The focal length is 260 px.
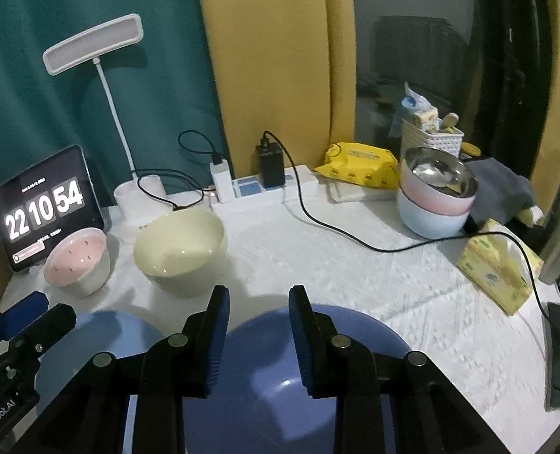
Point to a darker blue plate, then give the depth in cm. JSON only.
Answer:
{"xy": [283, 402], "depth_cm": 19.2}

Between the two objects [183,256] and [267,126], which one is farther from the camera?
[267,126]

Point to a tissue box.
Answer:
(499, 274)

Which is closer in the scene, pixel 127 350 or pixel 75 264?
pixel 127 350

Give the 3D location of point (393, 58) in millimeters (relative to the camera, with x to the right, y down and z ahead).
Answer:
(420, -593, 697)

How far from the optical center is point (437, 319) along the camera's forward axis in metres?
0.244

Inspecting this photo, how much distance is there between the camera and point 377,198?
1.360 ft

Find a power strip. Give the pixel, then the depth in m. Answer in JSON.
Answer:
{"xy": [262, 193], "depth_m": 0.420}

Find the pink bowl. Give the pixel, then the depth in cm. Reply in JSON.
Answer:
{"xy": [77, 263], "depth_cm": 32.1}

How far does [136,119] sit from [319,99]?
0.307 m

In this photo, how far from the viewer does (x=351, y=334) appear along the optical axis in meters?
0.181

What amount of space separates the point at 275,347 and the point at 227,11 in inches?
16.37

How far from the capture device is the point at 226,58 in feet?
1.033

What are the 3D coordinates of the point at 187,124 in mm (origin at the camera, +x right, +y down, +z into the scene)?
(-161, -182, 403)

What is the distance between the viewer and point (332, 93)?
0.385m

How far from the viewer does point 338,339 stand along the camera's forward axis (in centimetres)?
8.0

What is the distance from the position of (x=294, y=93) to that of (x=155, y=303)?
0.373m

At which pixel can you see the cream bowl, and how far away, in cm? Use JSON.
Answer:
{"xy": [181, 251], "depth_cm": 35.3}

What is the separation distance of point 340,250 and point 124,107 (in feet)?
1.320

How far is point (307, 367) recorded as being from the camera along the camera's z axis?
75 millimetres

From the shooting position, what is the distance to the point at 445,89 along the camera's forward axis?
2.908 feet

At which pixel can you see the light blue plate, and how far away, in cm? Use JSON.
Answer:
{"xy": [112, 340], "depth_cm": 23.2}

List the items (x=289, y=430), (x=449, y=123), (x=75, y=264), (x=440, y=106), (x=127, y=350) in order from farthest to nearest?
(x=440, y=106)
(x=449, y=123)
(x=75, y=264)
(x=127, y=350)
(x=289, y=430)
